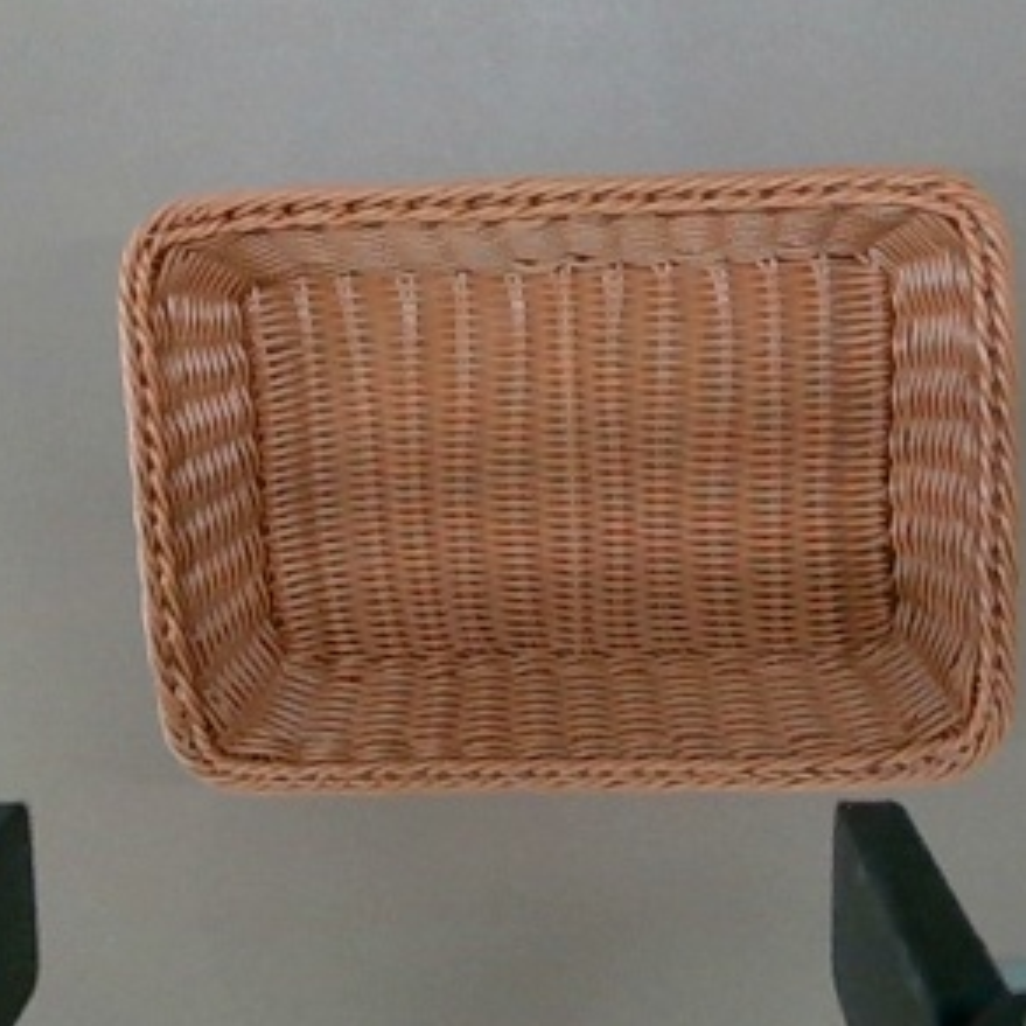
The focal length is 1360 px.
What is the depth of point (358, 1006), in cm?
62.3
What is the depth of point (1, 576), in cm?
60.9
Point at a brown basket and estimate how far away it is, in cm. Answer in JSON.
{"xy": [548, 481], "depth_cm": 58.6}
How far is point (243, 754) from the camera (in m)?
0.552
